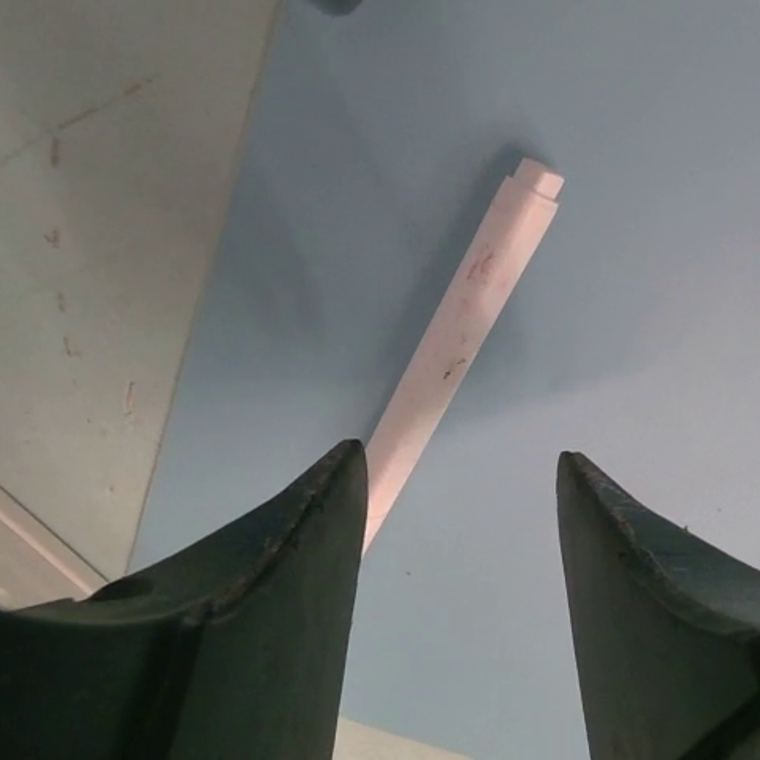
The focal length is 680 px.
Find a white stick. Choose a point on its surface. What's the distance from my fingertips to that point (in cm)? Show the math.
Where the fingertips would meet: pixel (457, 463), depth ≈ 14.9 cm
White stick: pixel (523, 206), depth ≈ 14.3 cm
Forward = object depth − fingertip depth = 14.3 − 14.9 = -0.6 cm
Right of the fingertips ≈ 1.4 cm
Down from the fingertips ≈ -5.5 cm
Straight-line distance = √(forward² + right² + down²) = √((-0.6)² + 1.4² + (-5.5)²) = 5.7 cm
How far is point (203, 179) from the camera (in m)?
0.152
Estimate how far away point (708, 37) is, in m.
0.137
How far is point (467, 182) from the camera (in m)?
0.150
